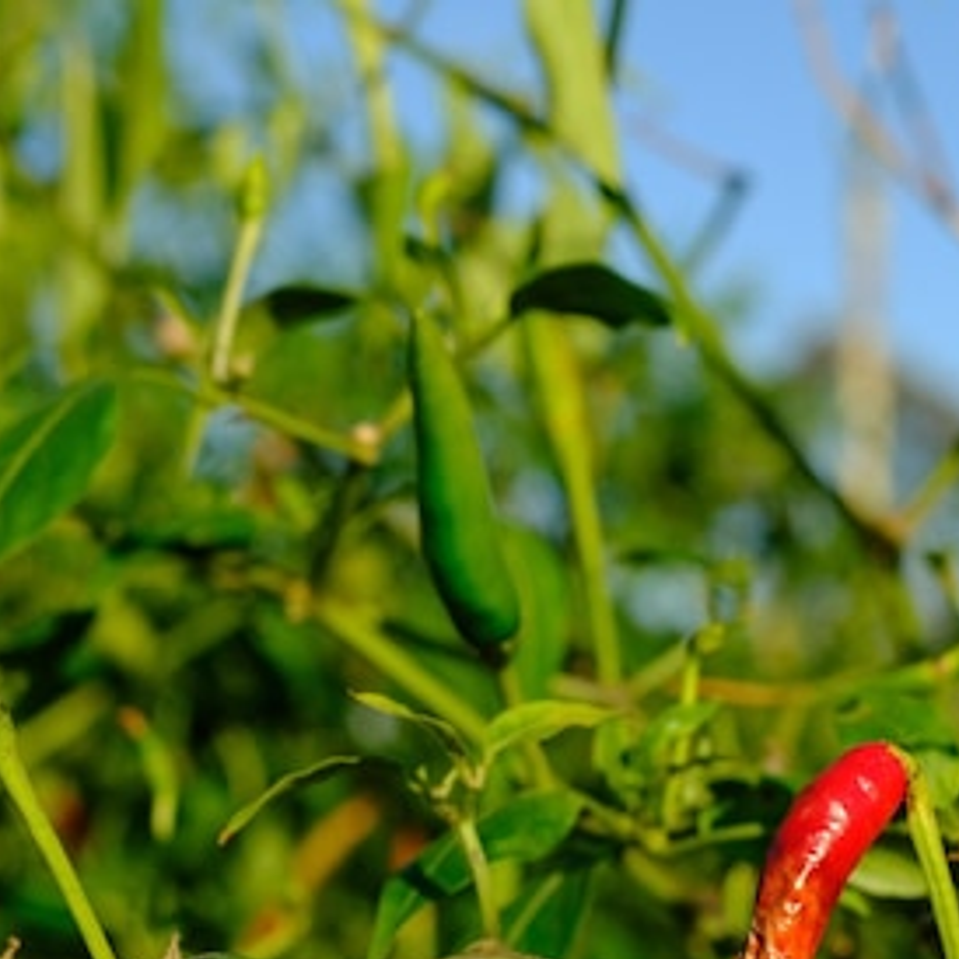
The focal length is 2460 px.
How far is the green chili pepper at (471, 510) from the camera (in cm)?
49.0
